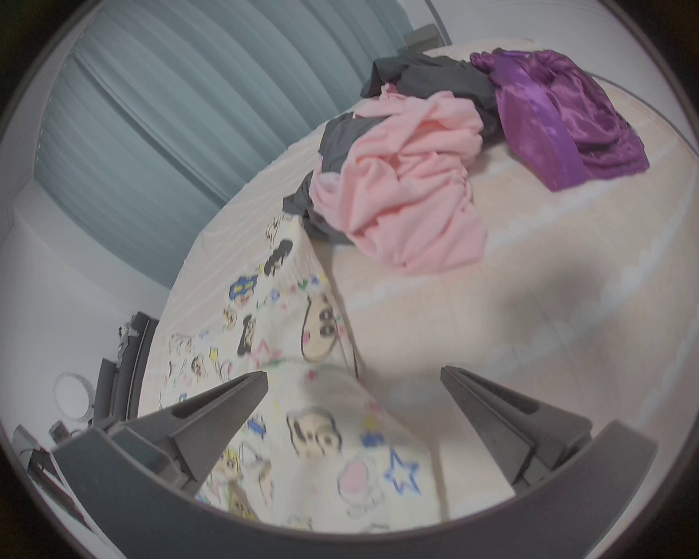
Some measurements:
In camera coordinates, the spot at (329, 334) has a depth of 12.7 cm.
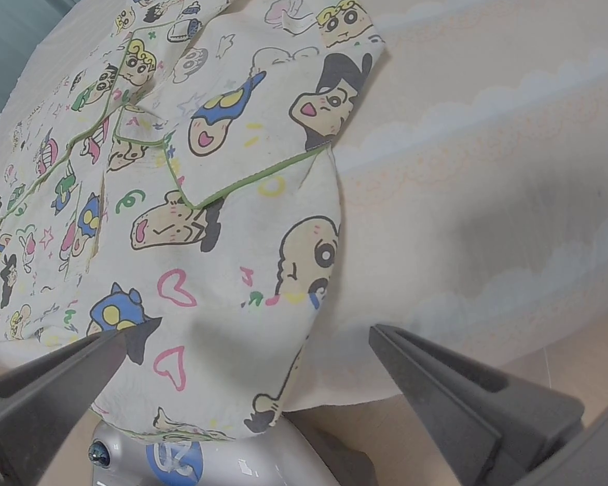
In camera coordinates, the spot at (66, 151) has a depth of 19.6 cm.
